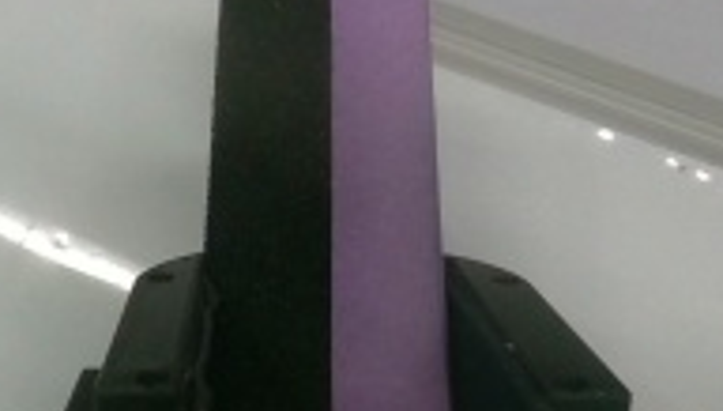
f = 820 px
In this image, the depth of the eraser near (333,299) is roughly 0.093 m.
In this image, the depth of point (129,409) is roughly 0.069 m.
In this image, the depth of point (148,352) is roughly 0.076 m.
